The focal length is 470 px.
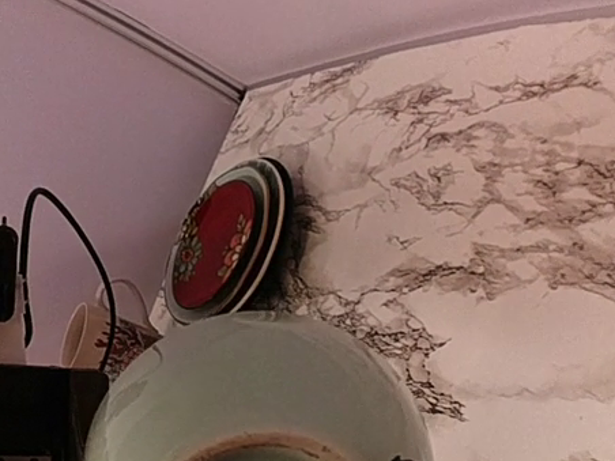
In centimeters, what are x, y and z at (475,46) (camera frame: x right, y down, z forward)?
(16.0, -17.1, 40.0)

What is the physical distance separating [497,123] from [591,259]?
0.141m

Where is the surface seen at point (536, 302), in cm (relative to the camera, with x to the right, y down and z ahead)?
(14.7, 4.3, 27.3)

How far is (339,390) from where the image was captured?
0.109m

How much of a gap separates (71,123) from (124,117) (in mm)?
91

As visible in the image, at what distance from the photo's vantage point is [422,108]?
424 millimetres

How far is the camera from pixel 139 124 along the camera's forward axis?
74.1 cm

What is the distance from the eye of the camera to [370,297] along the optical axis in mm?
381

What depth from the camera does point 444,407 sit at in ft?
0.950

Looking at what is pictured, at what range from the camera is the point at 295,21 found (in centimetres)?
55.4

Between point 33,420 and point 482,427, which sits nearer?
point 33,420

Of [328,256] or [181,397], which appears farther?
[328,256]

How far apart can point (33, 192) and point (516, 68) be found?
2.170ft

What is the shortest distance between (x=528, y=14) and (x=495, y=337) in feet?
0.929

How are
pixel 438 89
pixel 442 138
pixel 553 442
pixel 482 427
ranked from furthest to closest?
pixel 438 89 > pixel 442 138 > pixel 482 427 > pixel 553 442

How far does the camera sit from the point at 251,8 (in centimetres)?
56.3

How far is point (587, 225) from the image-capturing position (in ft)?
0.868

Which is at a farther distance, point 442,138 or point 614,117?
point 442,138

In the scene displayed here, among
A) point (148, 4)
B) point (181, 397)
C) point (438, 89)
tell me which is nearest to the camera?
point (181, 397)

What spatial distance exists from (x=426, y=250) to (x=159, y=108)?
0.574m

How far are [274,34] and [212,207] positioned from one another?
0.254m

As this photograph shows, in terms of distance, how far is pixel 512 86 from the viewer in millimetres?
352

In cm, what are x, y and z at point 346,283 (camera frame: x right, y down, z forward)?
(3.4, 4.6, 40.9)
